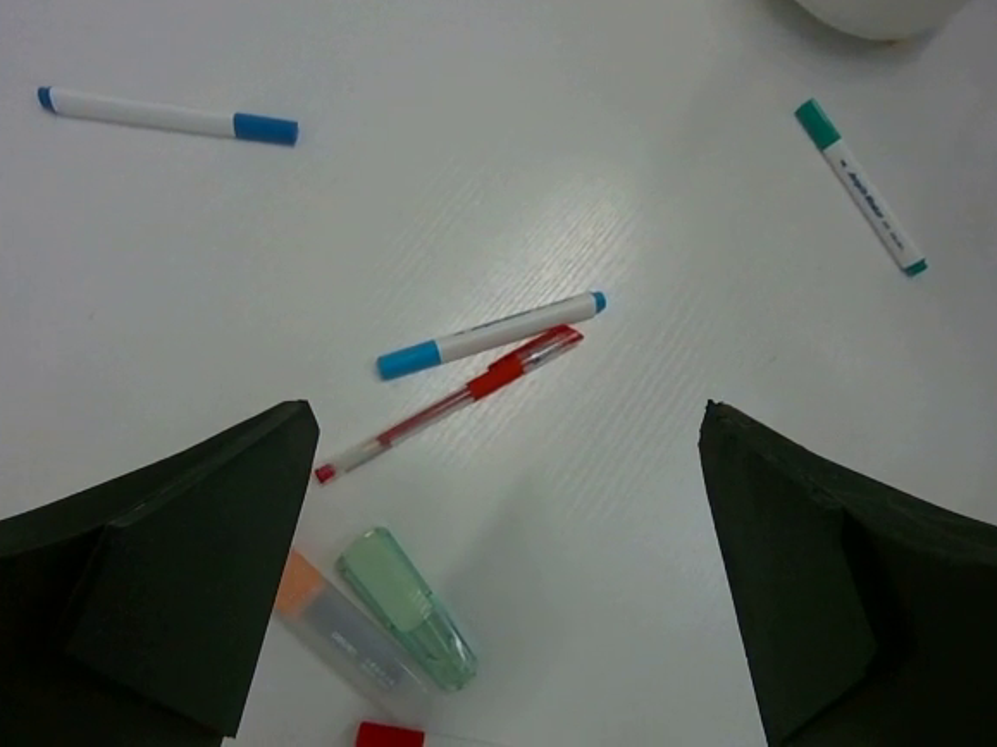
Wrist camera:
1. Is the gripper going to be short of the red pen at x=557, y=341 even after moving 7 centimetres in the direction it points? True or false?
True
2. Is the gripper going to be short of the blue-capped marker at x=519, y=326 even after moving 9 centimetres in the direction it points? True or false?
True
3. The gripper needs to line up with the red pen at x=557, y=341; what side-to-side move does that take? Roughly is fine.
2 centimetres to the right
